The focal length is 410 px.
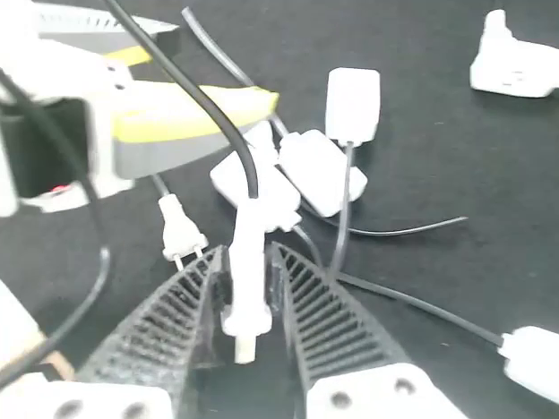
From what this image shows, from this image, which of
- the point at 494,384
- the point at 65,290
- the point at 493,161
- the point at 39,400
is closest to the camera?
the point at 39,400

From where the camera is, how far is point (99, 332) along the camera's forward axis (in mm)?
225

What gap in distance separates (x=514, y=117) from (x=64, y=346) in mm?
309

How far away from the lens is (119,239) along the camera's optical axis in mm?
245

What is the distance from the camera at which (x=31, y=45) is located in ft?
0.360

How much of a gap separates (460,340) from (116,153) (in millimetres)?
196

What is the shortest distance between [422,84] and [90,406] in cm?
27.5

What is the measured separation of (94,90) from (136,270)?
0.143 metres

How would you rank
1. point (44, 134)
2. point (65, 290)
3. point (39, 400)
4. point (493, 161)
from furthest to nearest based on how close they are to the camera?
point (493, 161), point (65, 290), point (44, 134), point (39, 400)

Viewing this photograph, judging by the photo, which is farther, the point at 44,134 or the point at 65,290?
the point at 65,290

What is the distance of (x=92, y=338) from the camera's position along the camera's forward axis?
8.84 inches

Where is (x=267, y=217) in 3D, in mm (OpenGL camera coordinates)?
(-7, -4, -230)

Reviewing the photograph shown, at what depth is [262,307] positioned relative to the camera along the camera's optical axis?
0.410ft

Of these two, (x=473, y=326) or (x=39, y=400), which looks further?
(x=473, y=326)

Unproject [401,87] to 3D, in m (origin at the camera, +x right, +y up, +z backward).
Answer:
(0.084, 0.084, -0.281)

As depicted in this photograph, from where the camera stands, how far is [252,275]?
0.409ft

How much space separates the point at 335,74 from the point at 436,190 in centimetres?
9.7

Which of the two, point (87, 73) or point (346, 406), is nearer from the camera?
point (346, 406)

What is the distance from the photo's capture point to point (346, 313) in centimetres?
9.8

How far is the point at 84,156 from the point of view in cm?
12.8

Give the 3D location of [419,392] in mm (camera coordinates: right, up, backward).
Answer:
(26, -33, -75)

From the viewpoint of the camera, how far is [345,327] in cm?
9.3
